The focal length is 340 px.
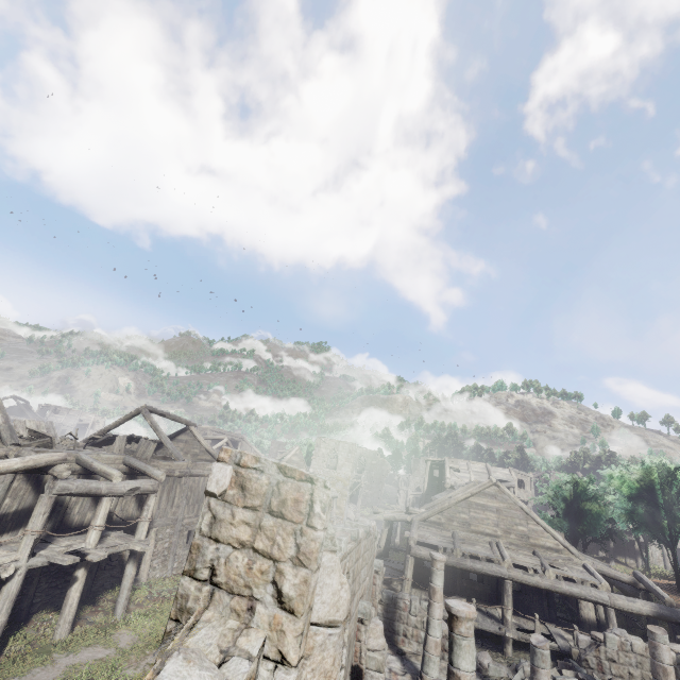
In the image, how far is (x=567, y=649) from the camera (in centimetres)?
1437

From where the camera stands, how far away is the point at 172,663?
248 cm

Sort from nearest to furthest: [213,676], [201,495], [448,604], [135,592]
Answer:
[213,676] < [448,604] < [135,592] < [201,495]

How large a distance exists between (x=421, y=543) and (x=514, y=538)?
16.6 feet

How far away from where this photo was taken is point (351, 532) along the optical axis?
8695mm

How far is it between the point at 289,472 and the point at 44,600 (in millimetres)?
16464

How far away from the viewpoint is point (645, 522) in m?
23.8

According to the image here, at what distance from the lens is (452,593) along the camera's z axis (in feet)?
58.9

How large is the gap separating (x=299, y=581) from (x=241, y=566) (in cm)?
58

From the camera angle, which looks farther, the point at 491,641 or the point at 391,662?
the point at 491,641

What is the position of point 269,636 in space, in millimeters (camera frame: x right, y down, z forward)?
(-625, 2629, 3010)

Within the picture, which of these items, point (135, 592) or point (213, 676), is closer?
point (213, 676)

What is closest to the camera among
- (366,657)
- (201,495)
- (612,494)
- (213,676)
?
(213,676)

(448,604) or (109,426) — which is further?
(109,426)

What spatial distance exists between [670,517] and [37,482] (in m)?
36.1

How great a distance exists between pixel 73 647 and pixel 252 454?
13.2 meters

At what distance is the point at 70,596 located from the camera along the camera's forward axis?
11.7m

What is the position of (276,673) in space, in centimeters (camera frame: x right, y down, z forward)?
(-53, 282, 288)

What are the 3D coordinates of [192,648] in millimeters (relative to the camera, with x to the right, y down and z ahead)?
(-1139, 2388, 2631)

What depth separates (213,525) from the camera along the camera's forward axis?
3.45m

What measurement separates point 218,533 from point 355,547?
6328mm

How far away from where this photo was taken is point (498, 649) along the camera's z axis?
15477 millimetres

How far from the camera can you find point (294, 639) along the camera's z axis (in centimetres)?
297
